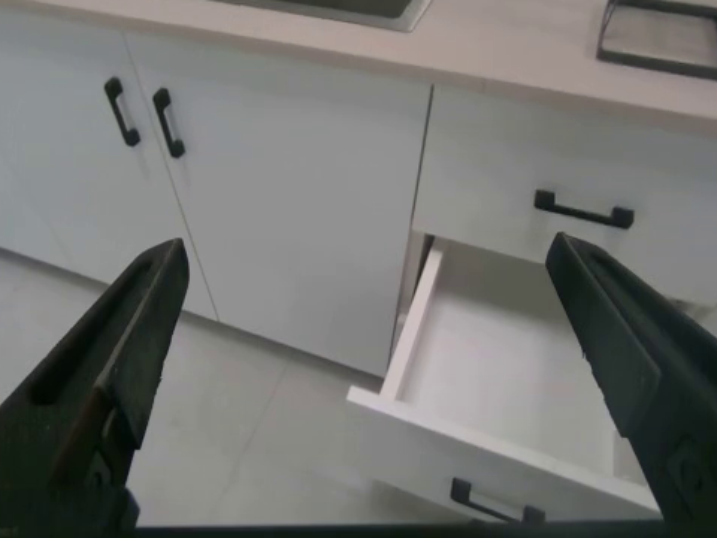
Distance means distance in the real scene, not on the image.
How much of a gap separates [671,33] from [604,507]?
1.582 feet

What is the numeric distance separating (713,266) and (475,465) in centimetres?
32.7

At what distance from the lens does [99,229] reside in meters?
0.89

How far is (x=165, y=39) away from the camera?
53.9 cm

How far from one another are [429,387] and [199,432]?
51.9cm

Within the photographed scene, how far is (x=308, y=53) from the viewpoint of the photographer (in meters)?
0.49

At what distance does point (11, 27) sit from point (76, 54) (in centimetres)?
9.5

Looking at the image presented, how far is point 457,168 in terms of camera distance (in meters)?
0.55

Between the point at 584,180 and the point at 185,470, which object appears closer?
the point at 584,180

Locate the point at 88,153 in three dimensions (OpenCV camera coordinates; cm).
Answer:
(-41.2, -17.7, 73.6)

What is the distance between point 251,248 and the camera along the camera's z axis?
783 mm

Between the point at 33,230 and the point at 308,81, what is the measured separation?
2.532 ft

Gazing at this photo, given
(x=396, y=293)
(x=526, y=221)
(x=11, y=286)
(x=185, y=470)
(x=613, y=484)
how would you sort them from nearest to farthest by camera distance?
1. (x=613, y=484)
2. (x=526, y=221)
3. (x=396, y=293)
4. (x=185, y=470)
5. (x=11, y=286)

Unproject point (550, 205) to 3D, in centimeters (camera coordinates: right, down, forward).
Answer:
(19.7, -6.6, 52.8)

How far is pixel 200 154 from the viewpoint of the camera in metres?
0.66

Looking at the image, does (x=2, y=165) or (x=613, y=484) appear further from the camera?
(x=2, y=165)

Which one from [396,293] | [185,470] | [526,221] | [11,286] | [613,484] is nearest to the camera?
[613,484]

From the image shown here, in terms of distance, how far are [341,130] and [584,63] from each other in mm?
250

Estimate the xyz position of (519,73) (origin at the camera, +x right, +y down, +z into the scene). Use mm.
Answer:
(144, -177, 461)

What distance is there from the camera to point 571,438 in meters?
0.65

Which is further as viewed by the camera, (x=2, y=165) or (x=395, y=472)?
(x=2, y=165)

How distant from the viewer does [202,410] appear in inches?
38.85

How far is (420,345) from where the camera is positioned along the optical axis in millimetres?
720
